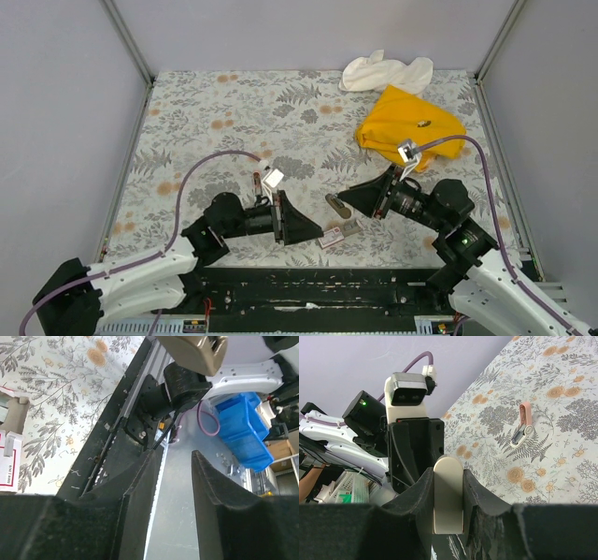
TCP approach offset of the staples seen at 9,446 (centimetres) ... 6
hand lateral shift for the staples seen at 9,446 (centimetres) ... left 18
